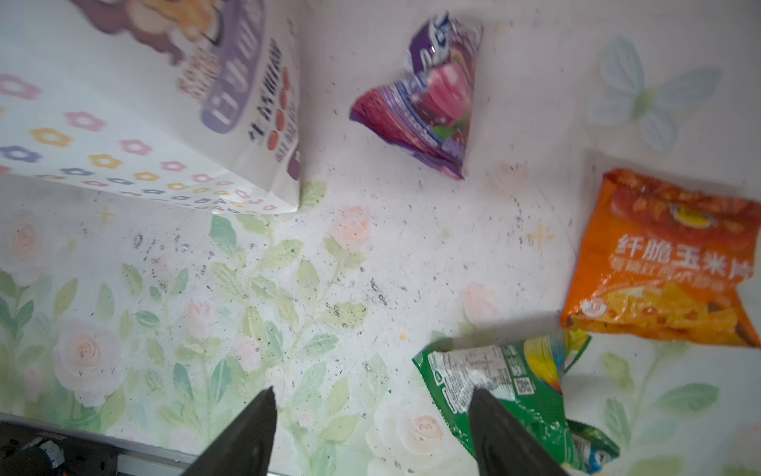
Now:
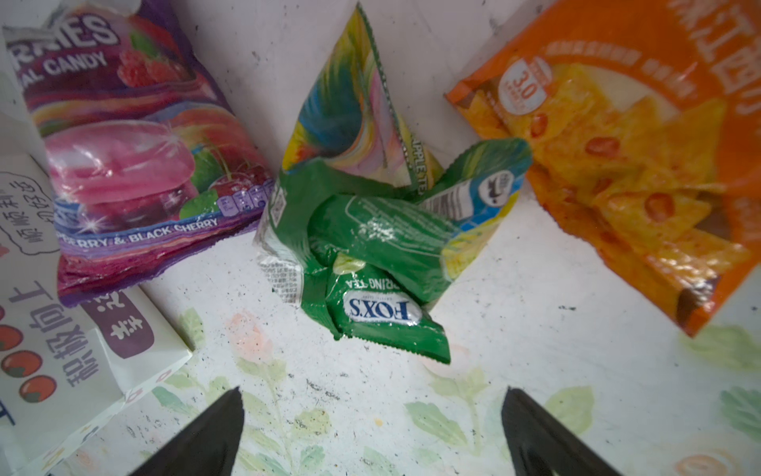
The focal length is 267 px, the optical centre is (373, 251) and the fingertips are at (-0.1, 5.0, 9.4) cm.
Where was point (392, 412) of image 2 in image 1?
[418, 332]
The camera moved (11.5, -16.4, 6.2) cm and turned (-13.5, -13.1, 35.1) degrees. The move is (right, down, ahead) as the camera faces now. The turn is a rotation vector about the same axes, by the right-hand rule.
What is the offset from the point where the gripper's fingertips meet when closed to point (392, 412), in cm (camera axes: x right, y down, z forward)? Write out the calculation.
Match in image 1: (418, 332)
Lens distortion: small
Without the rotation = (418, 332) rotated by (13.5, 13.1, -35.1) degrees = (501, 213)
Parallax in y = 213 − 412 = -199 px
Pixels from centre = 213 − 251 = -38 px
Depth = (focal length × move down − pixels from centre × move ahead) ÷ parallax = (267 × (-16.4) − (-38) × 6.2) ÷ (-199) = (-4378.8 − (-235.6)) ÷ (-199) = -4143.2 ÷ (-199) = 20.8 cm
Right of the camera ≈ 1.5 cm
Down from the camera ≈ 11.7 cm
From the fingertips = (right, down, depth) − fingertips = (1.5, 11.7, 20.8) − (-0.1, 5.0, 9.4) = (1.6, 6.7, 11.4) cm
Between the fingers? no
